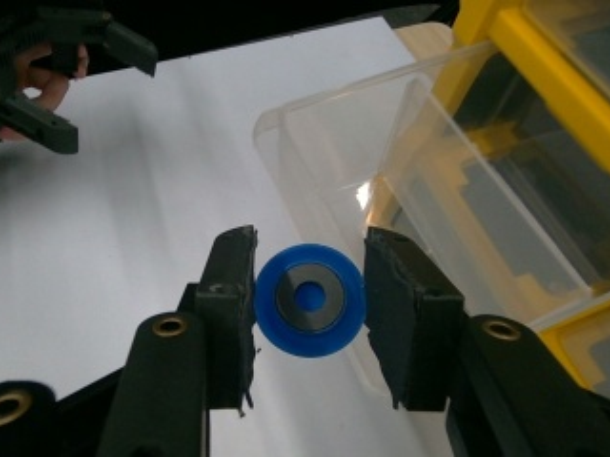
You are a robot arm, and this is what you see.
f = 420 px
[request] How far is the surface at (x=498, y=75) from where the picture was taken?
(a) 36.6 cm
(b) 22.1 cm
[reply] b
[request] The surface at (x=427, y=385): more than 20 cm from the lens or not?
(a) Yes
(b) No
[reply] b
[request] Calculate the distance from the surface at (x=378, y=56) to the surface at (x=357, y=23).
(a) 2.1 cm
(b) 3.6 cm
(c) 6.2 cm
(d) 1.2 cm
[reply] c
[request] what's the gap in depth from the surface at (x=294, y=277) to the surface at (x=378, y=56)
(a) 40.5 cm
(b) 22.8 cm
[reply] a
